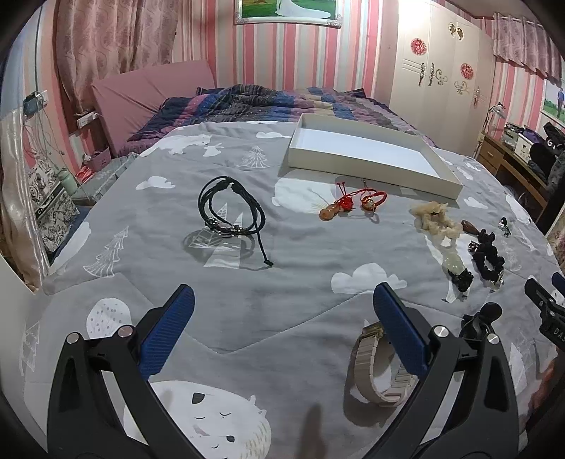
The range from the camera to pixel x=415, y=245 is 9.1in.
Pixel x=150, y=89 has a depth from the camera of 51.6in.
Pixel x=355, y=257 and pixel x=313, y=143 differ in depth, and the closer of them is pixel x=355, y=257.
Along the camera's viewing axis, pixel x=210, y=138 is 17.3in out.
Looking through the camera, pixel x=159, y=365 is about 2.5in away.
